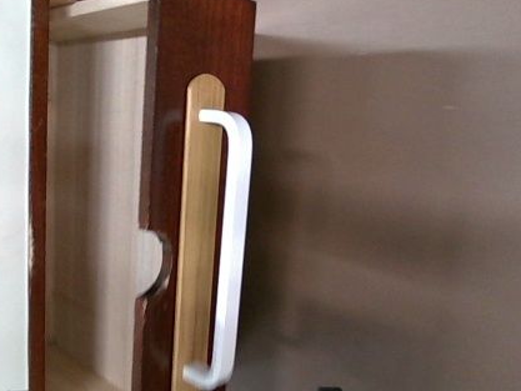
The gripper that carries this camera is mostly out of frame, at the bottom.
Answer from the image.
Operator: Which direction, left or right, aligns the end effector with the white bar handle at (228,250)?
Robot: Easy: right.
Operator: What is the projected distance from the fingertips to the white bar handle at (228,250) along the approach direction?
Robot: About 116 millimetres.
